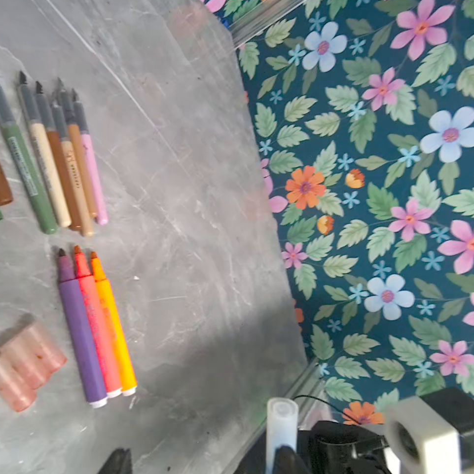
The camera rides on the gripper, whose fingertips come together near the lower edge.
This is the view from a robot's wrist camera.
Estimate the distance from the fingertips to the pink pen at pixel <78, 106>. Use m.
0.321 meters
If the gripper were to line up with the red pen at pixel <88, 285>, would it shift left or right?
left
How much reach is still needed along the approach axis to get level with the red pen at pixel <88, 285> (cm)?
18.6 centimeters
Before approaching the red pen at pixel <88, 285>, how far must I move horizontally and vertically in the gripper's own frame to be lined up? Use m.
left 0.095 meters, then down 0.042 meters
